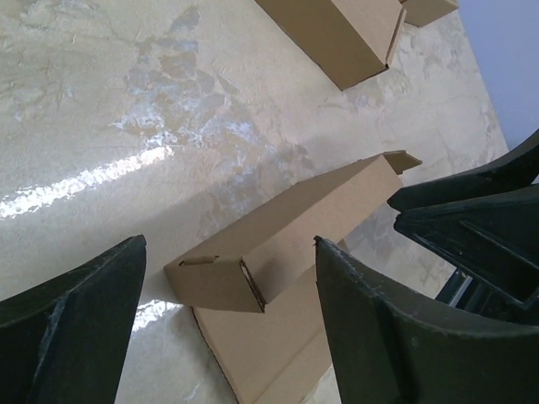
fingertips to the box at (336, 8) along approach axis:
21.8 cm
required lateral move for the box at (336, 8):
Right
